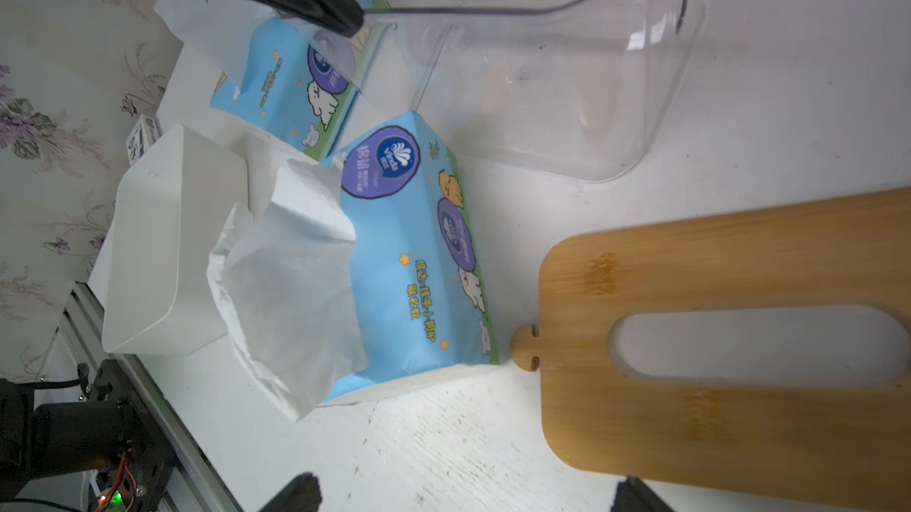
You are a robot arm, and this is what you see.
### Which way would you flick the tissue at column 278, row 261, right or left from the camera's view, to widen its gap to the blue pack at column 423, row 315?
left

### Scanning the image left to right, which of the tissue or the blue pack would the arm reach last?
the blue pack

